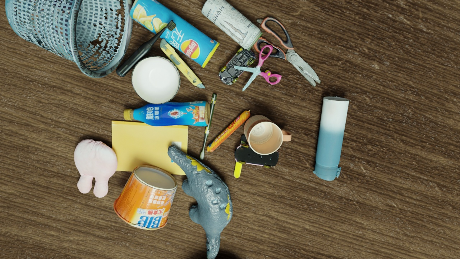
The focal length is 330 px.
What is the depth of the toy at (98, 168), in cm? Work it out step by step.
Edges: (97, 140), (97, 197)
True size across the line of sight ≈ 15.3 cm
Apparent size = 197 − 140 = 57 px
Depth = focal length × true size / apparent size = 330 × 15.3 / 57 = 88.6 cm
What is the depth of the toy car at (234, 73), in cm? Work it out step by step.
Edges: (251, 50), (222, 82)
True size across the line of sight ≈ 10.7 cm
Apparent size = √((251 − 222)² + (82 − 50)²) = 43 px
Depth = focal length × true size / apparent size = 330 × 10.7 / 43 = 82.1 cm
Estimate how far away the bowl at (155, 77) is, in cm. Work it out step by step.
Edges: (131, 79), (180, 79)
True size across the line of sight ≈ 12.1 cm
Apparent size = 180 − 131 = 49 px
Depth = focal length × true size / apparent size = 330 × 12.1 / 49 = 81.5 cm
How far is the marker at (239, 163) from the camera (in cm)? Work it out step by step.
Edges: (241, 140), (238, 177)
True size across the line of sight ≈ 10.3 cm
Apparent size = √((241 − 238)² + (177 − 140)²) = 37 px
Depth = focal length × true size / apparent size = 330 × 10.3 / 37 = 91.9 cm
